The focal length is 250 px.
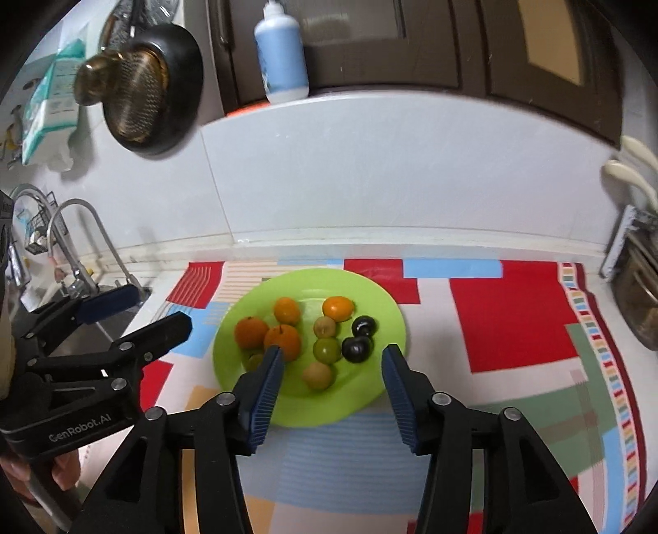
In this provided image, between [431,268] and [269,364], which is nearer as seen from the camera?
[269,364]

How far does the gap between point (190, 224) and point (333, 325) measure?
1.039 feet

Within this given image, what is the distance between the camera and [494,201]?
29.0 centimetres

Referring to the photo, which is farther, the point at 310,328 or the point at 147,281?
the point at 147,281

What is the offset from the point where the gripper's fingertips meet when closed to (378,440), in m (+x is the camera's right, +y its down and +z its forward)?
(0.039, 0.104, 0.062)

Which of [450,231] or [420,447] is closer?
[420,447]

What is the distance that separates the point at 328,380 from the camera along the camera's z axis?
0.225m

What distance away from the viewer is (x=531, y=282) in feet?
0.974

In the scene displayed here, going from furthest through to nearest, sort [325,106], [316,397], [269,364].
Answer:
[325,106], [316,397], [269,364]

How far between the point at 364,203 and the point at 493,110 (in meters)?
0.223

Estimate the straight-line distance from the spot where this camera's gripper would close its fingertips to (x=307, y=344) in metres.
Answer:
0.155

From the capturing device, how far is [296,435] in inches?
7.95

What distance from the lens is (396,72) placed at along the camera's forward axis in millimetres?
251

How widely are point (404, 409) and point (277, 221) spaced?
0.337 m

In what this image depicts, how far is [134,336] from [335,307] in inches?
8.48

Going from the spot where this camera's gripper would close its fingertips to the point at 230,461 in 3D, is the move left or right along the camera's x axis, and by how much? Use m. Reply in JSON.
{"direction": "left", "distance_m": 0.028}

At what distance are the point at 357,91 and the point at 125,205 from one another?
480mm

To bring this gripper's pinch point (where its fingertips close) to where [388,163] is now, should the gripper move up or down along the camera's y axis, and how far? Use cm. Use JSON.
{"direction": "up", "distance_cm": 18.6}

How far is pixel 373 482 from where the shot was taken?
0.529 ft

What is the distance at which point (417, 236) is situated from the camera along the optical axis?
347 millimetres

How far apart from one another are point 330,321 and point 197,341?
185mm

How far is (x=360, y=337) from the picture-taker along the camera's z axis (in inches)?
9.74

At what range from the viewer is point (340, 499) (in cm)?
15.2

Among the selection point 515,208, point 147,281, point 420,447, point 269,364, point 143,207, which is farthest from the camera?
point 147,281

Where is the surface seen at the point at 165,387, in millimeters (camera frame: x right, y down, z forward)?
(-208, 130, 245)

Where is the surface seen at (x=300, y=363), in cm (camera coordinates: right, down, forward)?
(-3.5, 8.6, 25.9)

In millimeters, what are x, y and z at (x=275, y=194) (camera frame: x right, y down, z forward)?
(-81, -126, 338)
